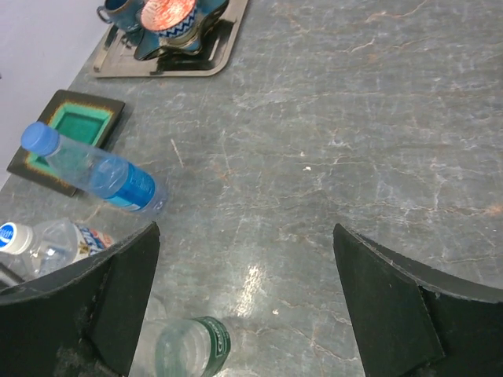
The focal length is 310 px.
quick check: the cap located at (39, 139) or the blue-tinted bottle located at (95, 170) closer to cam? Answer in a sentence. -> Comparing the cap located at (39, 139) with the blue-tinted bottle located at (95, 170), the nearer to the camera is the cap.
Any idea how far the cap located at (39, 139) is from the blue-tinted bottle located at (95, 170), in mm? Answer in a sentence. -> The actual distance between the cap located at (39, 139) and the blue-tinted bottle located at (95, 170) is close to 73 mm.
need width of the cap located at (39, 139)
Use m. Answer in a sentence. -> The cap located at (39, 139) is approximately 0.036 m in width.
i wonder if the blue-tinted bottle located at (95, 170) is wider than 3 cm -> Yes.
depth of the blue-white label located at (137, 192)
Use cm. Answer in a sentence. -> The camera sees the blue-white label located at (137, 192) at a depth of 43.1 cm.
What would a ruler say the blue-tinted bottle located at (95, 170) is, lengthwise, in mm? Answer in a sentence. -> Judging from the image, the blue-tinted bottle located at (95, 170) is about 216 mm long.
